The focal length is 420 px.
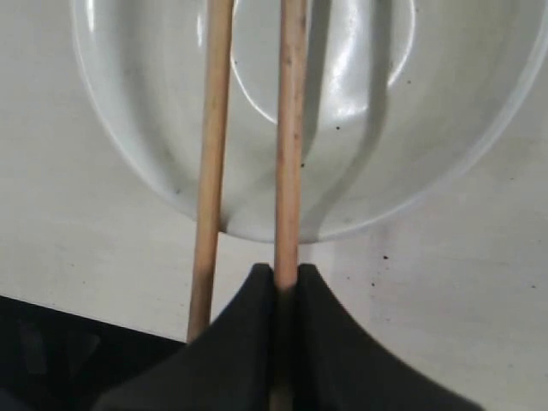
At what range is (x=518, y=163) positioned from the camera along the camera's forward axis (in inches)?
5.54

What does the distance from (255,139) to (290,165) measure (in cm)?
6.9

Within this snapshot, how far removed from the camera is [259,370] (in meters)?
0.066

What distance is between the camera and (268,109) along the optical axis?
0.533 feet

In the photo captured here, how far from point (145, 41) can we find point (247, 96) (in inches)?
1.63

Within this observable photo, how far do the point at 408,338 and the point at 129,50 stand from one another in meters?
0.144

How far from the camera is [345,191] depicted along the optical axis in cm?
12.4

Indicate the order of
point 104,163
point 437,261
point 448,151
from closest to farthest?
point 448,151
point 437,261
point 104,163

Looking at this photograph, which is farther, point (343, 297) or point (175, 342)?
point (175, 342)

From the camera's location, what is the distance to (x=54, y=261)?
0.228m

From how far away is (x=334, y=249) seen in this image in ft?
0.554

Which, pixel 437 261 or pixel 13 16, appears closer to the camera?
pixel 437 261

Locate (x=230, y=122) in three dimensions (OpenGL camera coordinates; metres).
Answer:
(-0.017, 0.025, -0.164)

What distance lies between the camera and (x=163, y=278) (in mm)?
203

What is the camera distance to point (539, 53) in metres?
0.088

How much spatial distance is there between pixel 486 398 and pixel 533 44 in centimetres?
12.9

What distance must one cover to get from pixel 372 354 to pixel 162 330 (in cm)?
15.9

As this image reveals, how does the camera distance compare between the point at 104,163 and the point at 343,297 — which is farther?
the point at 104,163

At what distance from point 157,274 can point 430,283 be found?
12.3cm

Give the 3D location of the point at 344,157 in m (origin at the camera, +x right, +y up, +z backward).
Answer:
(0.025, 0.011, -0.148)

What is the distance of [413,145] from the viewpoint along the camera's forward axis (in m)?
0.119

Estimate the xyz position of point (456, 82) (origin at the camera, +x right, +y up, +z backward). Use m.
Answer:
(0.050, 0.029, -0.116)

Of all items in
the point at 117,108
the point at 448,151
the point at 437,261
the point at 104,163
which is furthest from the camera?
the point at 104,163
